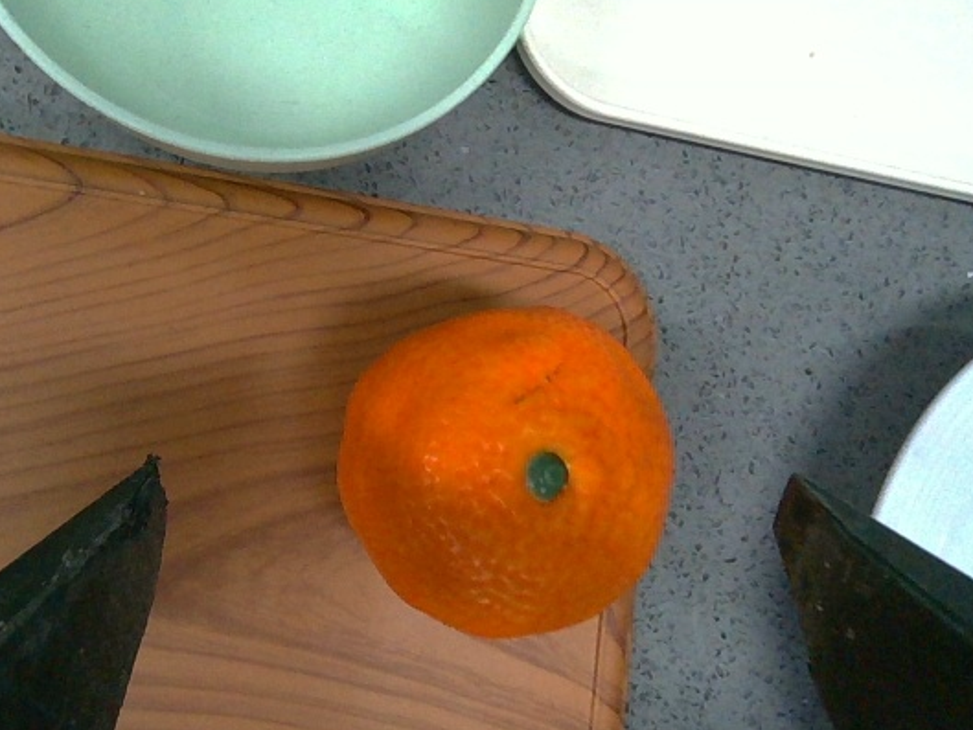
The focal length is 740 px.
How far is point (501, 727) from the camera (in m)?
0.201
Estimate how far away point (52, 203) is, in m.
0.189
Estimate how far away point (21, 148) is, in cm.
19.0
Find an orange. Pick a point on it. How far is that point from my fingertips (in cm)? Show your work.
Where the fingertips would meet: pixel (470, 497), depth: about 10.2 cm
Orange: pixel (506, 469), depth: about 13.5 cm
Forward = object depth - fingertip depth = 13.5 - 10.2 = 3.3 cm
Right of the fingertips: about 1.0 cm
Down from the fingertips: about 0.1 cm
Straight-line distance = sqrt(forward^2 + right^2 + down^2) = sqrt(3.3^2 + 1.0^2 + 0.1^2) = 3.4 cm
